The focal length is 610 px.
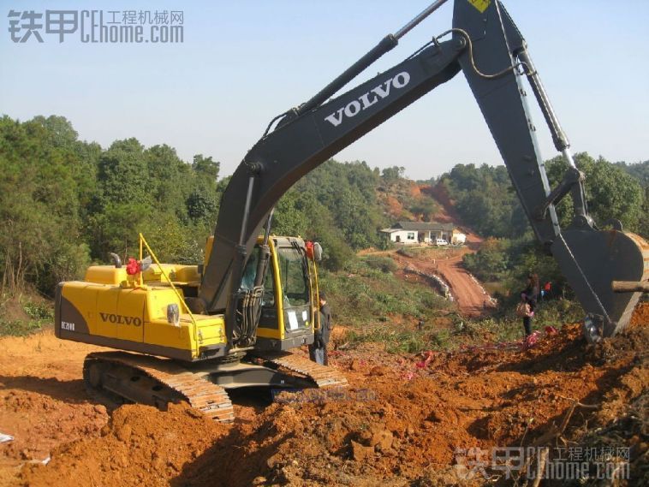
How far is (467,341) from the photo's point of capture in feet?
43.2

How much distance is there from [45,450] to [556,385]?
5.86 meters

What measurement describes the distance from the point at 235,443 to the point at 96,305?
12.9 ft

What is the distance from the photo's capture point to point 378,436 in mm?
5180

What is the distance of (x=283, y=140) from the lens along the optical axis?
305 inches

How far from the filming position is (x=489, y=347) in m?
11.7

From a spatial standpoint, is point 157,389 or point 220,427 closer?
point 220,427

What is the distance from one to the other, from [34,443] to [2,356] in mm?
6403

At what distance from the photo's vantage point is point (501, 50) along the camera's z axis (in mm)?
6789

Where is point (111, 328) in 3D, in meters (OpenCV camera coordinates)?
(-3.04, 1.21, 8.78)

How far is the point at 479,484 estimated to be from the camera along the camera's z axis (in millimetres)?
4285

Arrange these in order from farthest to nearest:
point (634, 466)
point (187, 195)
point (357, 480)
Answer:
point (187, 195) > point (357, 480) > point (634, 466)

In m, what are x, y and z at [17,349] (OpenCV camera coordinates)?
(-6.99, 2.42, 14.00)

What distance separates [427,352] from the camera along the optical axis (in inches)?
480

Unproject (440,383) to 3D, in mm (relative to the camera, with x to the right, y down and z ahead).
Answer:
(1511, 1817, 8008)

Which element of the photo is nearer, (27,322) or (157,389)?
(157,389)

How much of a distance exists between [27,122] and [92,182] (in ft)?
28.3

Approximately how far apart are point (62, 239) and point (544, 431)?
18865mm

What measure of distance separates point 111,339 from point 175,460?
3.19m

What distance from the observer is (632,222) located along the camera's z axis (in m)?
24.8

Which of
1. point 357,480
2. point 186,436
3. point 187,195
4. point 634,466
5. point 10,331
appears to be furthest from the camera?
point 187,195

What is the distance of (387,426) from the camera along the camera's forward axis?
550 centimetres

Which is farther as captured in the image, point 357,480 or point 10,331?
point 10,331
